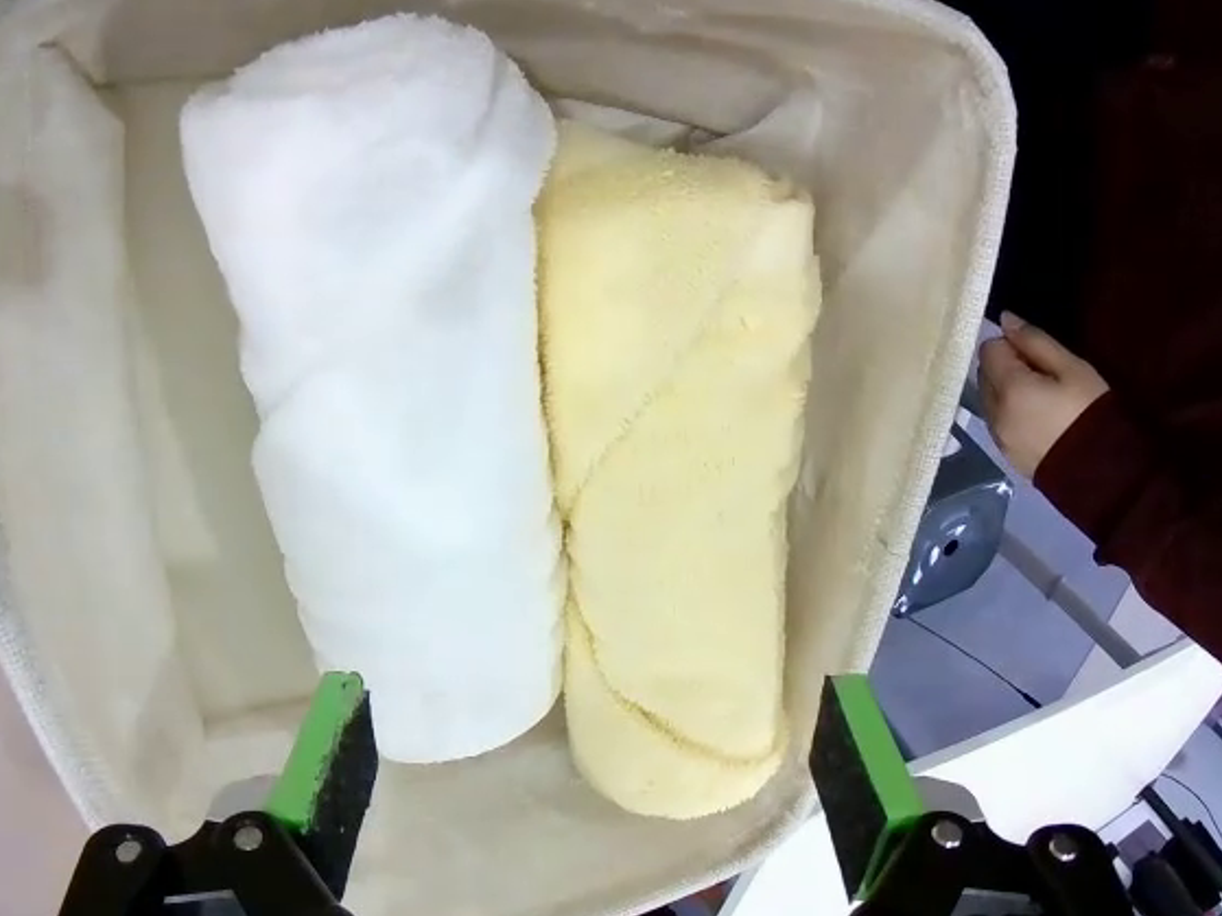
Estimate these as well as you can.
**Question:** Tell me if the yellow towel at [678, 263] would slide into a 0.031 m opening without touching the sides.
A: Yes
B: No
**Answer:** B

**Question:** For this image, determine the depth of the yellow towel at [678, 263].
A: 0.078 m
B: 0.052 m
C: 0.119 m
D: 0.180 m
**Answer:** D

